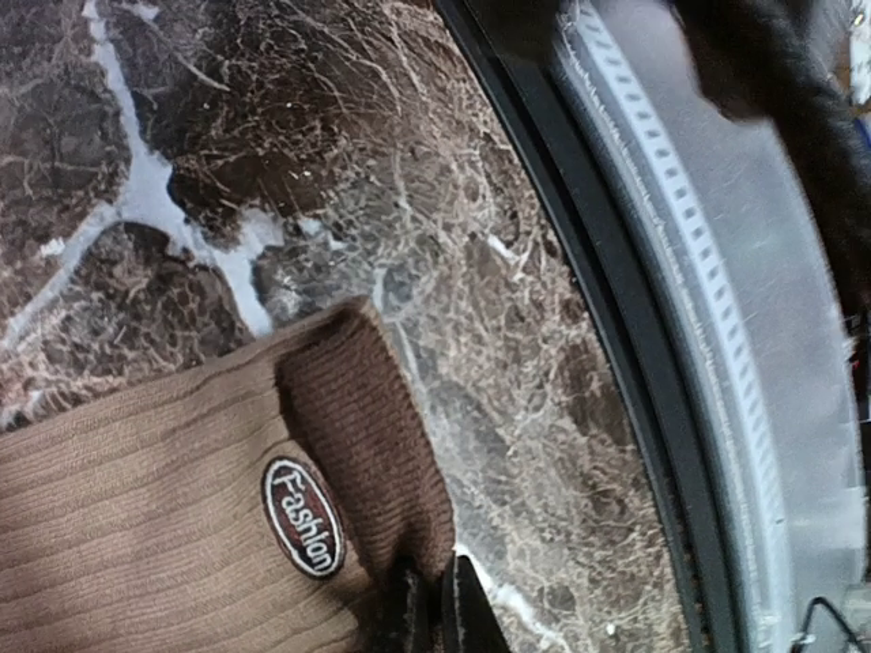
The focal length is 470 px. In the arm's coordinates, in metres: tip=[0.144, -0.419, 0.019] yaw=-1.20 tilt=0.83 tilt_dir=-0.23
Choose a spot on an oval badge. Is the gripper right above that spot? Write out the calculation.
Oval badge: at (304, 520)
Going straight down, the gripper lands at: (415, 567)
Offset right in the picture ≈ -0.029 m
Offset up in the picture ≈ 0.014 m
Picture right, in the arm's axes = (cos(yaw), sin(yaw)) = (cos(-1.20), sin(-1.20)) = (0.362, -0.932)
Picture up, in the arm's axes = (-sin(yaw), cos(yaw)) = (0.932, 0.362)
Move = offset right × picture right + offset up × picture up = -0.029 × (0.362, -0.932) + 0.014 × (0.932, 0.362) = (0.003, 0.032) m
Target = tip + move = (0.144, -0.419) + (0.003, 0.032) = (0.147, -0.387) m
Distance to move = √(0.003² + 0.032²) = 0.032 m
Lined up (within 0.02 m)? 0.032 ≥ 0.02, so no
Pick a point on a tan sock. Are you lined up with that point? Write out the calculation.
Tan sock: at (232, 504)
Going straight down, the gripper lands at: (415, 567)
Offset right in the picture ≈ -0.043 m
Offset up in the picture ≈ 0.018 m
Picture right, in the arm's axes = (cos(yaw), sin(yaw)) = (cos(-1.20), sin(-1.20)) = (0.362, -0.932)
Picture up, in the arm's axes = (-sin(yaw), cos(yaw)) = (0.932, 0.362)
Move = offset right × picture right + offset up × picture up = -0.043 × (0.362, -0.932) + 0.018 × (0.932, 0.362) = (0.001, 0.047) m
Target = tip + move = (0.144, -0.419) + (0.001, 0.047) = (0.145, -0.372) m
Distance to move = √(0.001² + 0.047²) = 0.047 m
Lined up (within 0.02 m)? 0.047 ≥ 0.02, so no
